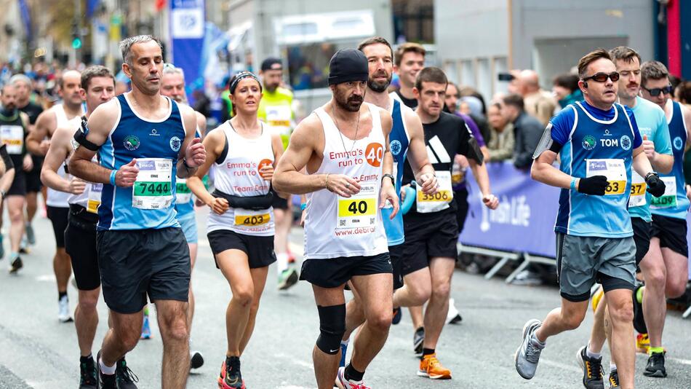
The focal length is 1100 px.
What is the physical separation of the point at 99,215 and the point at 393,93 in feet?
8.64

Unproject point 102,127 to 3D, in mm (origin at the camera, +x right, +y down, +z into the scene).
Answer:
(-1280, -351, 5801)

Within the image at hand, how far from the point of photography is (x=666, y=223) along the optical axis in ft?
24.1

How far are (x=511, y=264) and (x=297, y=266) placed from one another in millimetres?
2470

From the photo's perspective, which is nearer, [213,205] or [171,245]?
[171,245]

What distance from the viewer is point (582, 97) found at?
39.1 feet

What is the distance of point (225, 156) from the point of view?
23.7 feet

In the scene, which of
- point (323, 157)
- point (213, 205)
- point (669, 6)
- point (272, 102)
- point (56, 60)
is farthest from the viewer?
point (56, 60)

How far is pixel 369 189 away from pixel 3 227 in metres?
12.9

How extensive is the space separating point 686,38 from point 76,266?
12086mm

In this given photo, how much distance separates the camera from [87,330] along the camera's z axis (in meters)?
6.97

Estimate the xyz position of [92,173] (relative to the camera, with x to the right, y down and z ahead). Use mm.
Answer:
(-1340, -110, 5812)

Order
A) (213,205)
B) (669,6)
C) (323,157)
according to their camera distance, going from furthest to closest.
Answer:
(669,6), (213,205), (323,157)

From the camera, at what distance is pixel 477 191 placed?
41.3 ft

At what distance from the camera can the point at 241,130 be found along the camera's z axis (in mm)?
7352

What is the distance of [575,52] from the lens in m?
18.5

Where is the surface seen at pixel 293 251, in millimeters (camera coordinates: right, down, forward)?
(-670, 735, 14156)

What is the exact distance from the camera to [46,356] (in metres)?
8.14

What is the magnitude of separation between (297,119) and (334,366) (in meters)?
14.5

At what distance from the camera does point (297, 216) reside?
17594 millimetres

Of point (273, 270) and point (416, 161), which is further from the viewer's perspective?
point (273, 270)

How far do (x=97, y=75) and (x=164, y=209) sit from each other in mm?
1734

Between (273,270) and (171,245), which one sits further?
(273,270)
